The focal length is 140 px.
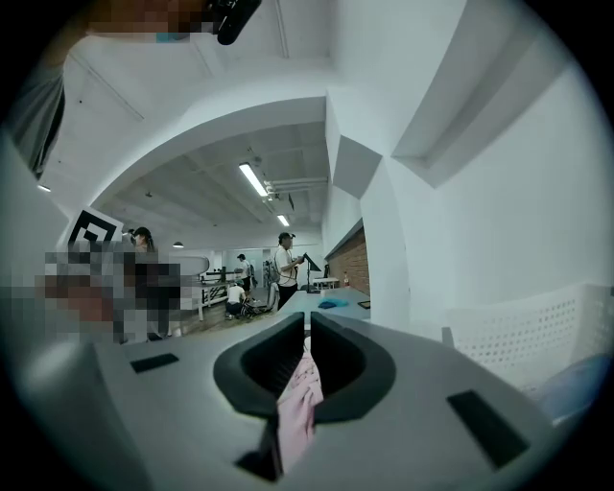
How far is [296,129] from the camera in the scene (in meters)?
1.844

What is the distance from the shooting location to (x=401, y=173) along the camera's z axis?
452 mm

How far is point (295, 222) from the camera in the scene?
5255mm

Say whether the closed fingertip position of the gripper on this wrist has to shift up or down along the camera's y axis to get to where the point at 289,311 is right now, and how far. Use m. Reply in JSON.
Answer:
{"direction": "down", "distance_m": 0.443}

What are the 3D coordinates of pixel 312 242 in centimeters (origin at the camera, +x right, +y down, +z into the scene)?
(20.2, -10.6, 512.6)

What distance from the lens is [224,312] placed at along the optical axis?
317.4 cm

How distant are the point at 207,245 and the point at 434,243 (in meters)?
5.810

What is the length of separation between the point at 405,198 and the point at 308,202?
3.986 meters

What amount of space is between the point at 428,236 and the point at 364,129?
19.78 inches

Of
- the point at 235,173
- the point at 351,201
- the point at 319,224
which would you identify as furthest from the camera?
the point at 319,224

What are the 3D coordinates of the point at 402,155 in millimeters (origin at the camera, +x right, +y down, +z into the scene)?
(372, -347, 450)

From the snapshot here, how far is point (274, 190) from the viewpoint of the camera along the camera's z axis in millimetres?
2933

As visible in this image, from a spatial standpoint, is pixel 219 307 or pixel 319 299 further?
pixel 219 307

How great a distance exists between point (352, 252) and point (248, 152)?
247.1 cm

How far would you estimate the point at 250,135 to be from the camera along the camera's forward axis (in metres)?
1.894

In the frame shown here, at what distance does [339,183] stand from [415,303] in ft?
2.460

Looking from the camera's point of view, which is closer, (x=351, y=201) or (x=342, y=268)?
(x=351, y=201)

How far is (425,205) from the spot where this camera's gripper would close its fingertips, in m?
0.568

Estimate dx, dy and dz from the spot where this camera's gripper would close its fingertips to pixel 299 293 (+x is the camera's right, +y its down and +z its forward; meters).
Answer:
(-0.075, 0.538, 1.595)

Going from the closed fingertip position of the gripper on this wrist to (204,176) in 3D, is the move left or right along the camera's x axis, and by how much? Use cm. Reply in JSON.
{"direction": "left", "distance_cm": 232.2}

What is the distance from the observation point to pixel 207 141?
0.904m

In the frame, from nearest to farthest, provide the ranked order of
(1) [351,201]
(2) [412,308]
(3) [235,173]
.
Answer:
(2) [412,308]
(1) [351,201]
(3) [235,173]

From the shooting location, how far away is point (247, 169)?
2.266 meters

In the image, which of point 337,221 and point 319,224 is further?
point 319,224

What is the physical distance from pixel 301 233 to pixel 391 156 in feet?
15.605

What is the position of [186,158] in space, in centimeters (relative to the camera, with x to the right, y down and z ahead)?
(-231.7, -167.3, 207.7)

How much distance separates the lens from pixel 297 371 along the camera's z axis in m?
0.257
